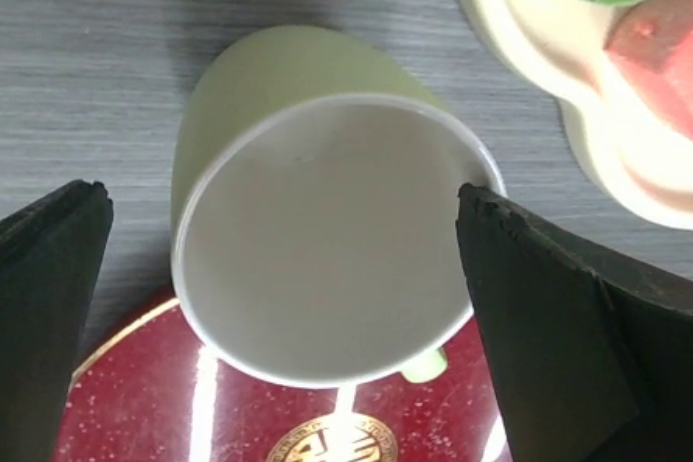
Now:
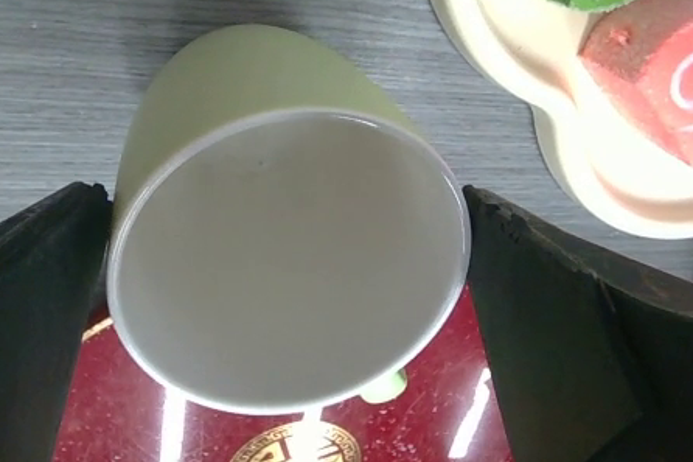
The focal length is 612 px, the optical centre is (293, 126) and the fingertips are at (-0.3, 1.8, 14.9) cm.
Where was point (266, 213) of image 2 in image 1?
[310, 199]
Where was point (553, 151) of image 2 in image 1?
[582, 144]
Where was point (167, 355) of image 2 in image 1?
[227, 332]
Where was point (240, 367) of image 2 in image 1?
[290, 340]
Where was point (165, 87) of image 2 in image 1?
[212, 84]
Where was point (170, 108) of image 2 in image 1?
[218, 102]
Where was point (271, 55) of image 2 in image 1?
[310, 51]
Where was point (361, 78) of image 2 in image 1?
[396, 71]
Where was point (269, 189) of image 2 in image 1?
[312, 176]
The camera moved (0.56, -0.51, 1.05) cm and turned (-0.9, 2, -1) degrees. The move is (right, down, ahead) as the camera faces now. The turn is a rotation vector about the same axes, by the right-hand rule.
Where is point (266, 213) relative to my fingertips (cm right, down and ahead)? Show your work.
Match in image 1: (310, 199)
Lens distortion: small
Without the rotation = (310, 199) rotated by (0.9, -2, 1) degrees = (287, 189)
Disparity in y = 189 - 213 = -24 px
Pixels from centre = 189 - 126 = 63 px
Depth = (focal length * move down - pixels from centre * move ahead) / disparity = (612 * (-0.51) - 63 * 1.05) / (-24) = (-312.12 - 66.15) / (-24) = -378.27 / (-24) = 15.8 cm
Right of the camera = (x - centre x) * depth / focal length = (266 - 293) * 15.8 / 612 = -0.7 cm
Down from the camera = (y - centre y) * depth / focal length = (213 - 126) * 15.8 / 612 = 2.2 cm
From the fingertips = (right, down, depth) - fingertips = (-0.7, 2.2, 15.8) - (-0.3, 1.8, 14.9) = (-0.4, 0.4, 0.9) cm
Between the fingers? yes
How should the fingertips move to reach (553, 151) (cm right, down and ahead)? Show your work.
Match in image 1: (582, 144)
Lens distortion: small, but the parallax is too slight for a reliable depth
Estimated depth ~ 24.8 cm
Right of the camera = (x - centre x) * depth / focal length = (553 - 293) * 24.8 / 612 = 10.5 cm
Down from the camera = (y - centre y) * depth / focal length = (151 - 126) * 24.8 / 612 = 1.0 cm
From the fingertips = (right, down, depth) - fingertips = (10.5, 1.0, 24.8) - (-0.3, 1.8, 14.9) = (10.8, -0.8, 9.9) cm
Between the fingers? no
